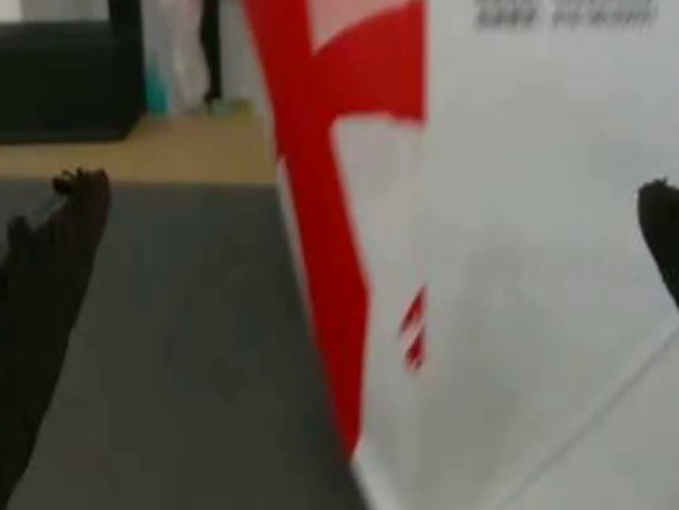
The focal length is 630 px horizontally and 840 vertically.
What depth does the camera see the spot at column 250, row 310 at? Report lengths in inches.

about 16.4 in

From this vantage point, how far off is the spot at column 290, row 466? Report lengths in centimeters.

about 30.5 cm

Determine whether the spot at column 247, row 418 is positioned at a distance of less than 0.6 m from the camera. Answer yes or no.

yes

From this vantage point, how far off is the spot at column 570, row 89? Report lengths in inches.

about 8.1 in

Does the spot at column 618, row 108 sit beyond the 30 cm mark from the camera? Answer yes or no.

no

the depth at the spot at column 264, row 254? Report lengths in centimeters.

about 48.3 cm

